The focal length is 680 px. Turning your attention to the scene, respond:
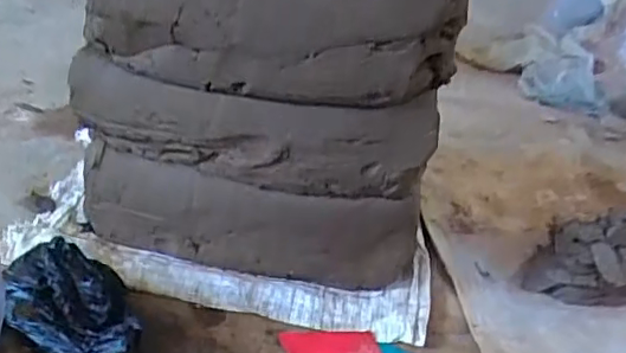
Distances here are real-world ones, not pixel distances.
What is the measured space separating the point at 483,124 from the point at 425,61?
76.0 cm

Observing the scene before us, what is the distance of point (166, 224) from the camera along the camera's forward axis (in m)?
0.832

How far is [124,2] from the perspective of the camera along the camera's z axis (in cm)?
71.5

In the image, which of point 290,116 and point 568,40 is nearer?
point 290,116

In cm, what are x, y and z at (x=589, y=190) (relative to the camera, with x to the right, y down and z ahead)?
(44.9, 2.5, 116.4)

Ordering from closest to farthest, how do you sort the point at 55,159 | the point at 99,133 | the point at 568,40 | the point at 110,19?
the point at 110,19 < the point at 99,133 < the point at 55,159 < the point at 568,40

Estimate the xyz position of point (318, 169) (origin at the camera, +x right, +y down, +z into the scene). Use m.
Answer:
(0.005, -0.006, 0.746)

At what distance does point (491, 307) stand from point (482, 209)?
25.5cm

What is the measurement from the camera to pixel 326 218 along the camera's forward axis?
0.775m

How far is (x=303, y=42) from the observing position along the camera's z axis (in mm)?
664

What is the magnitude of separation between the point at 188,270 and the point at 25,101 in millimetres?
639

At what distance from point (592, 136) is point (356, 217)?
789 mm

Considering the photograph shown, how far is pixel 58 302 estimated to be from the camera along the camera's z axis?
0.674m

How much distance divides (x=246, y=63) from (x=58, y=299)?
30.8 cm

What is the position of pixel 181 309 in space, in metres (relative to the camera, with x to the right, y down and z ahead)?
(-0.153, 0.154, 0.768)

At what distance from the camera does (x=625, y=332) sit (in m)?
0.841

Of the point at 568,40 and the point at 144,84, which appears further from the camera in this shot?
the point at 568,40

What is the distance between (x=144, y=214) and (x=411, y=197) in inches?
12.73

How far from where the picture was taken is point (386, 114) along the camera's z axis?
72.2 cm

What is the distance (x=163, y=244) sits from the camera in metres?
0.849

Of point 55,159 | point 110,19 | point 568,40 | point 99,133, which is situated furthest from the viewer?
point 568,40

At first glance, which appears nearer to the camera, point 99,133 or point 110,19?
point 110,19

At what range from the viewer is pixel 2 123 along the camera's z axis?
115.7 centimetres
